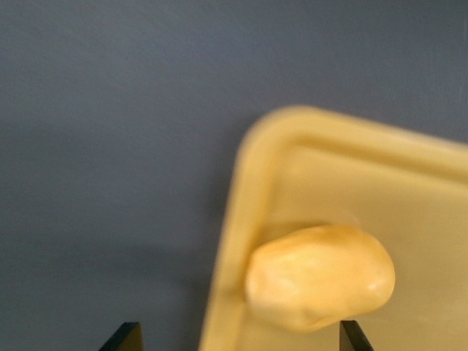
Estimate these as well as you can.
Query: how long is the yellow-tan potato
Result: 103 mm or so.
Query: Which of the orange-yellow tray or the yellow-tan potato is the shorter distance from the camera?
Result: I'd say the yellow-tan potato.
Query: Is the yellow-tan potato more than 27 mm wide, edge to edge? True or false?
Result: true
